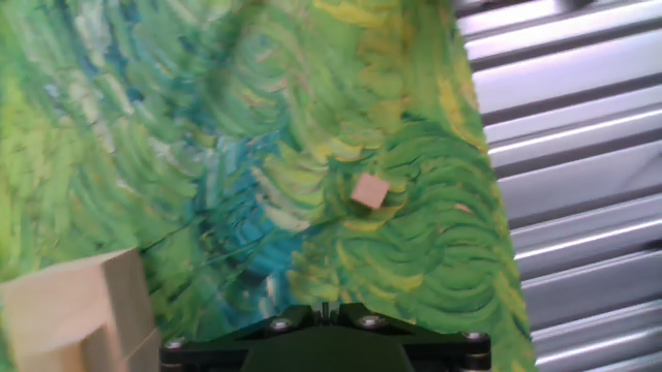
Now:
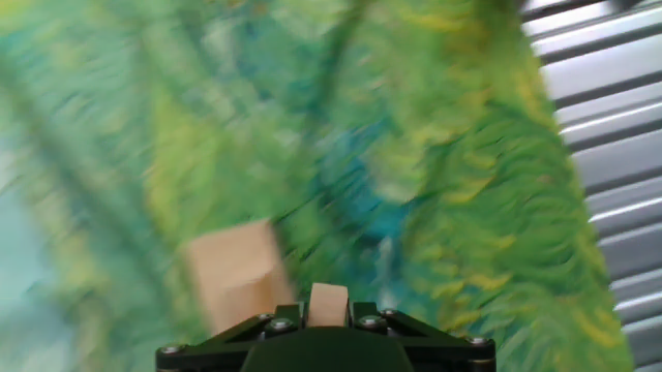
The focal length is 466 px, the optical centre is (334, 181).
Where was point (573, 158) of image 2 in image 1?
[499, 184]
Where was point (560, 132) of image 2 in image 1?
[487, 153]
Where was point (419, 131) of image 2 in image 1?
[322, 146]
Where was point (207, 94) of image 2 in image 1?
[71, 90]
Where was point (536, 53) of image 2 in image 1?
[470, 56]
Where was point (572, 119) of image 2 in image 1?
[503, 138]
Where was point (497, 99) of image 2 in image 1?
[416, 111]
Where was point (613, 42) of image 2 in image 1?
[559, 49]
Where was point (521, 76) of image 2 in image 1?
[448, 84]
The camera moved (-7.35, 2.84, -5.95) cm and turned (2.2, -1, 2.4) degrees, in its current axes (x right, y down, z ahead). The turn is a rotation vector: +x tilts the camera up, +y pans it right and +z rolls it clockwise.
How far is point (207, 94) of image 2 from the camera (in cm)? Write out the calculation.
Same point in image 1: (71, 90)
Lens distortion: small
With the camera's turn undone = (71, 90) rotated by (-2.2, 1, -2.4) degrees = (80, 120)
Parallax in x = 80 - 207 = -127 px
Pixels from centre = 80 - 334 = -254 px
Depth = (focal length · move right - pixels from centre · move ahead) / parallax = (466 · (-7.35) - (-254) · (-5.95)) / (-127) = (-3425.1 - 1511.3) / (-127) = -4936.4 / (-127) = 38.9 cm
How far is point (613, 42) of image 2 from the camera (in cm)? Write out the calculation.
Same point in image 1: (559, 49)
Lens distortion: small
With the camera's turn undone = (559, 49) rotated by (-2.2, 1, -2.4) degrees = (561, 58)
Parallax in x = 561 - 613 = -52 px
Pixels from centre = 561 - 334 = 227 px
Depth = (focal length · move right - pixels from centre · move ahead) / parallax = (466 · (-7.35) - 227 · (-5.95)) / (-52) = (-3425.1 - (-1350.65)) / (-52) = -2074.45 / (-52) = 39.9 cm
